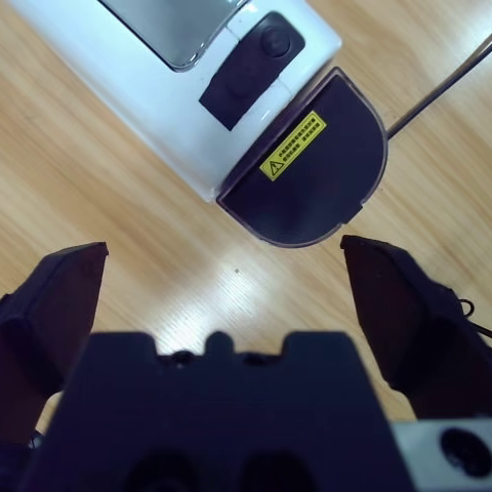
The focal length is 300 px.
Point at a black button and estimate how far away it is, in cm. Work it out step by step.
Position in the image: (276, 40)
Edge pixels: (260, 42), (290, 42)
Size in pixels = 290 - 260 = 30 px
Real size ~ 1.3 cm
Distance = focal length * real size / size in pixels = 300 * 1.3 / 30 = 13.0 cm
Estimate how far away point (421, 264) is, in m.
0.365
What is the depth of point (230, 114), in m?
0.134
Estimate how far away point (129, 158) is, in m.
0.347
